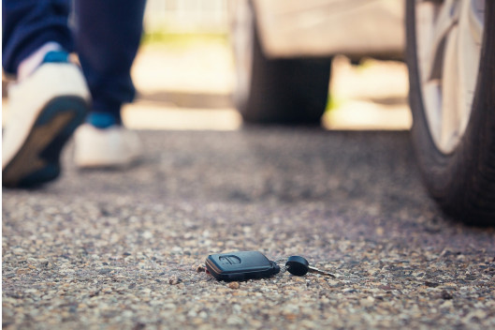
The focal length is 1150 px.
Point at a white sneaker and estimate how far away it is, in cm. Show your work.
Location: (106, 146)
Edges: (75, 146), (140, 148)
Size in the image = sqrt((140 - 75)^2 + (148 - 146)^2) = 65 px
True size: about 16.0 cm
Distance from the camera = focal length * true size / size in the image = 1150 * 16.0 / 65 = 283.1 cm
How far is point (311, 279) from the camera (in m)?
1.790
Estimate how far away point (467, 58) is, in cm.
202.8
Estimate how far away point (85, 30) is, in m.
2.610
